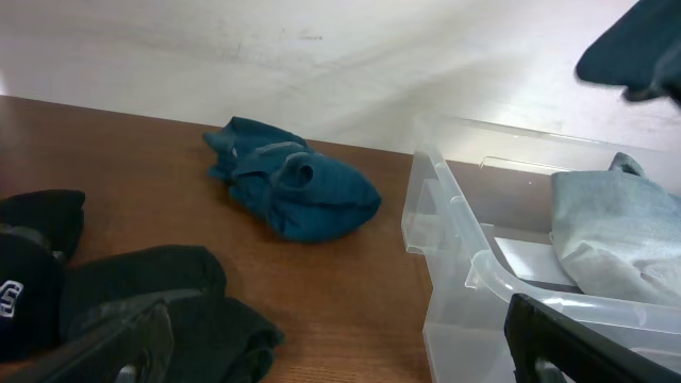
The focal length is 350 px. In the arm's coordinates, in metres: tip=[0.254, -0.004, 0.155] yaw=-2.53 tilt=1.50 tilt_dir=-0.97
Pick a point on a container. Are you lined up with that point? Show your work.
Container: at (493, 185)
Spot straight below the gripper: below the picture
Error right in the picture: about 0.210 m
Error up in the picture: about 0.311 m
Picture right, in the arm's axes = (cos(yaw), sin(yaw)) = (cos(-2.53), sin(-2.53)) = (-0.819, -0.574)
Picture up, in the arm's axes = (-sin(yaw), cos(yaw)) = (0.574, -0.819)
Move = error right * picture right + error up * picture up = 0.210 * (-0.819, -0.574) + 0.311 * (0.574, -0.819) = (0.007, -0.375) m
New position = tip + move = (0.254, -0.004) + (0.007, -0.375) = (0.261, -0.379) m
Length of the move = sqrt(0.007^2 + (-0.375)^2) = 0.375 m
Lined up (within 0.02 m)? 0.375 >= 0.02, so no
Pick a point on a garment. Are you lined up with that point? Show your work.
Garment: at (313, 197)
Spot straight below the gripper: below the picture
Error right in the picture: about -0.011 m
Error up in the picture: about 0.242 m
Picture right, in the arm's axes = (cos(yaw), sin(yaw)) = (cos(-2.53), sin(-2.53)) = (-0.819, -0.574)
Picture up, in the arm's axes = (-sin(yaw), cos(yaw)) = (0.574, -0.819)
Move = error right * picture right + error up * picture up = -0.011 * (-0.819, -0.574) + 0.242 * (0.574, -0.819) = (0.148, -0.192) m
New position = tip + move = (0.254, -0.004) + (0.148, -0.192) = (0.402, -0.196) m
Length of the move = sqrt(0.148^2 + (-0.192)^2) = 0.242 m
Lined up (within 0.02 m)? 0.242 >= 0.02, so no
